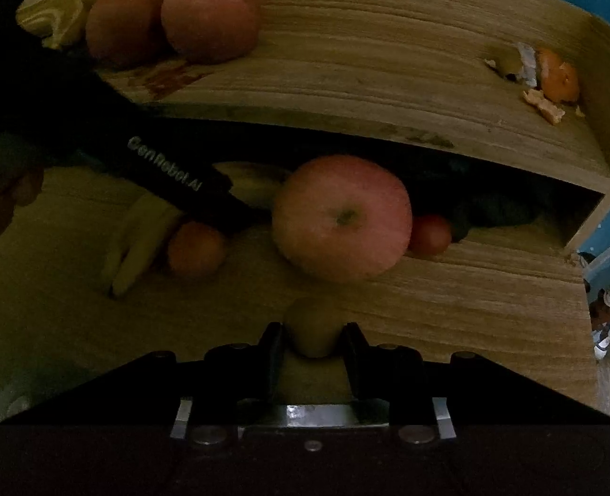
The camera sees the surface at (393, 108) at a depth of 0.168 m.
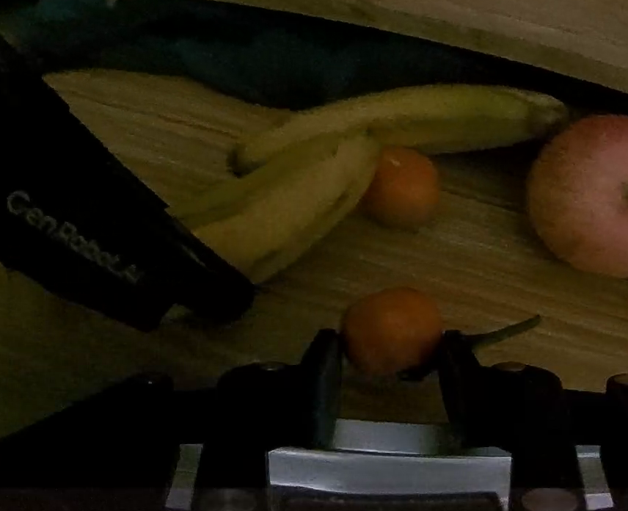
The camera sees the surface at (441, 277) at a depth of 0.206 m.
